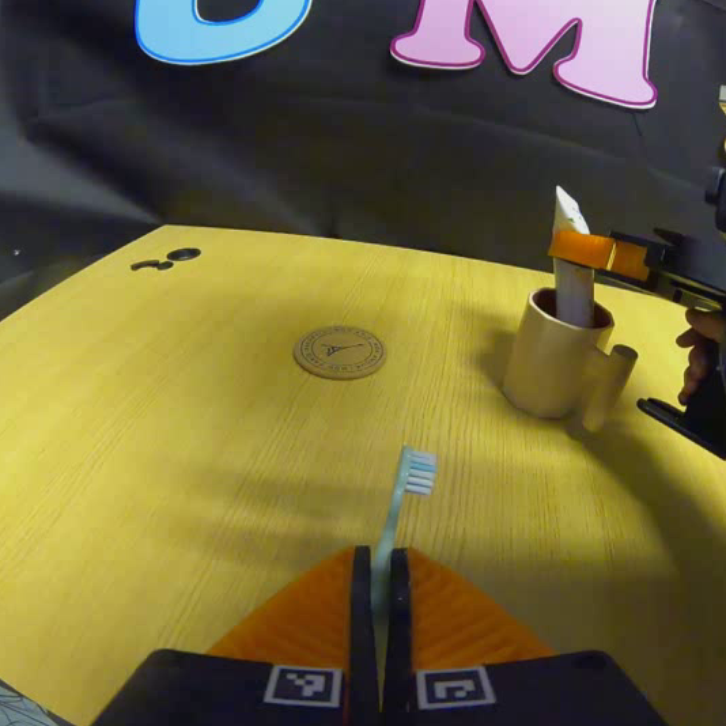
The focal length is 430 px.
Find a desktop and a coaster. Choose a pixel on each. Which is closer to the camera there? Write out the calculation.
Desktop: at (87, 462), depth ≈ 27.5 cm
Coaster: at (337, 352), depth ≈ 43.8 cm
Comparison: 27.5 < 43.8
Answer: desktop
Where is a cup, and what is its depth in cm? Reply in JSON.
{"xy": [556, 354], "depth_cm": 34.3}
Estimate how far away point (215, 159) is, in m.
0.582
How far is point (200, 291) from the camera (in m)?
0.516
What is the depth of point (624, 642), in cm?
19.8
